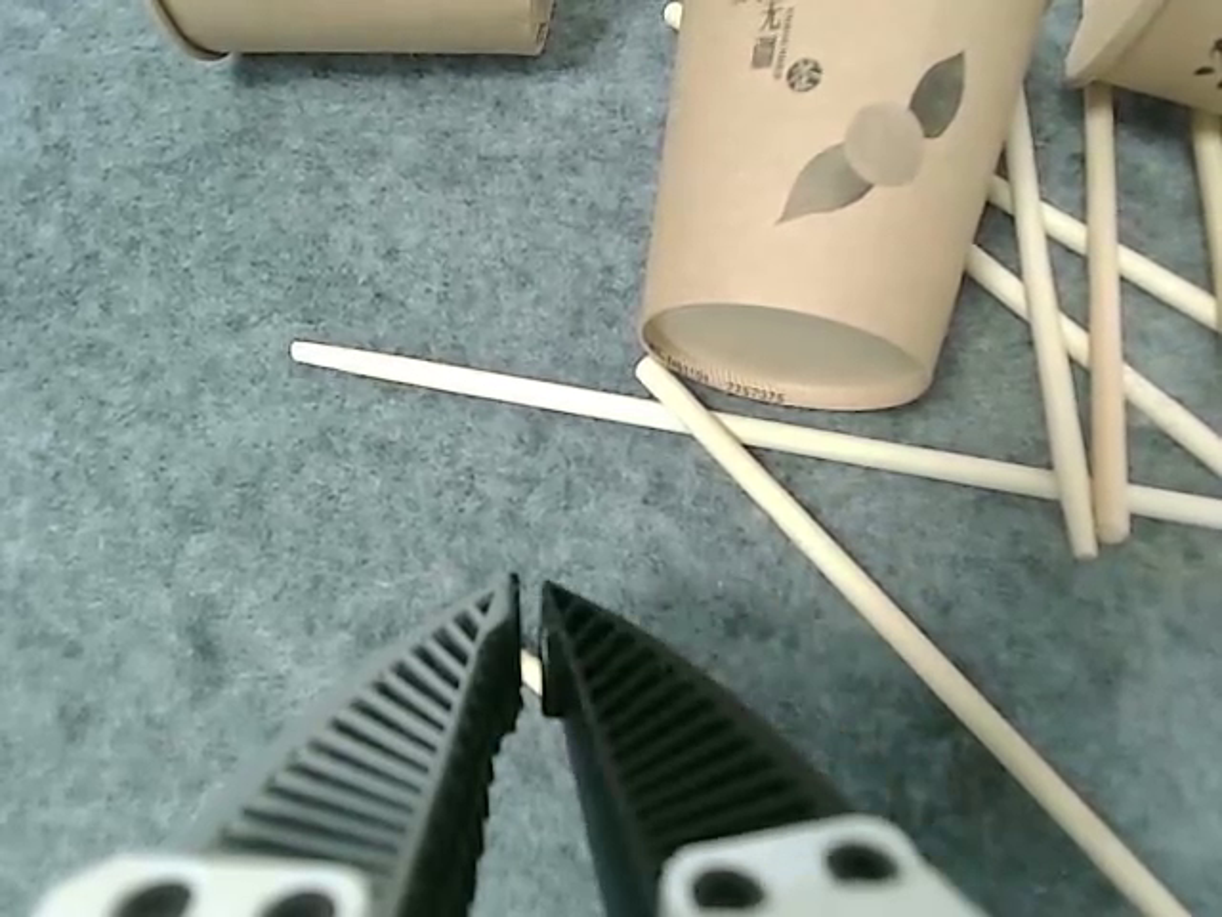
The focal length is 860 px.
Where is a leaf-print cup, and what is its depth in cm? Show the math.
Position in the image: (841, 190)
Edges: (663, 165), (980, 212)
Size in the image = sqrt((980 - 663)^2 + (212 - 165)^2) = 320 px
Real size ≈ 5.2 cm
Distance = focal length * real size / size in the image = 860 * 5.2 / 320 = 14.0 cm
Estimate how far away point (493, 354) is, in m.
0.183
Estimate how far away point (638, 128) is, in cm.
20.3
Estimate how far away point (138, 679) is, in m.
0.162
